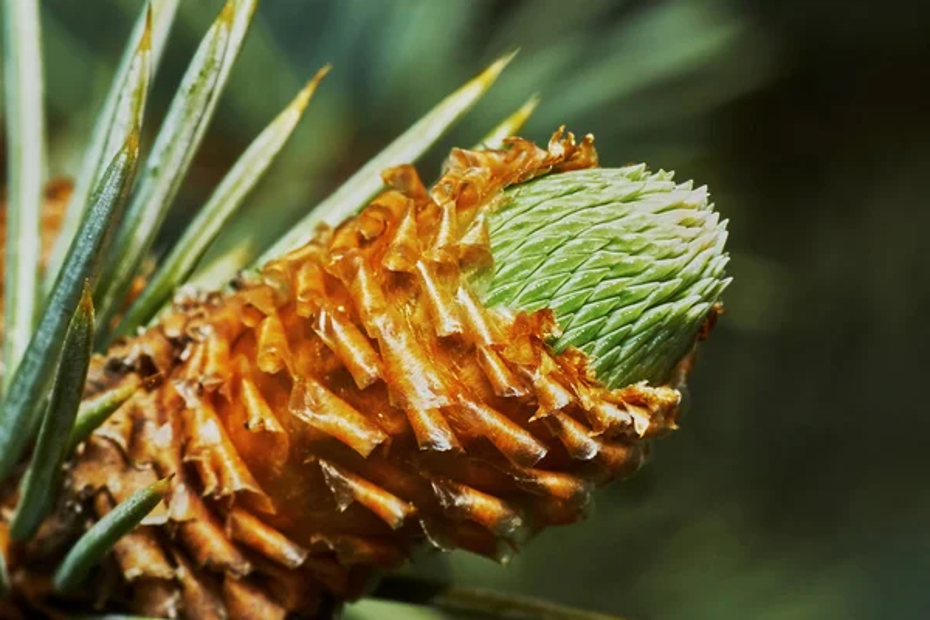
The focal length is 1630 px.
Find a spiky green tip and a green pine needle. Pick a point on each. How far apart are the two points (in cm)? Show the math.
Spiky green tip: pixel (611, 264), depth ~ 5.7 cm
Green pine needle: pixel (219, 211), depth ~ 6.7 cm
Offset across the image ~ 1.5 cm
Depth offset = 6.7 - 5.7 = 1.0 cm
Distance = sqrt(offset across the image**2 + depth offset**2) = sqrt(1.5**2 + 1.0**2) = 1.8 cm
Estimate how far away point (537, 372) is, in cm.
5.6
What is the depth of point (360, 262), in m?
0.059
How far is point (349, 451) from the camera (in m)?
0.059
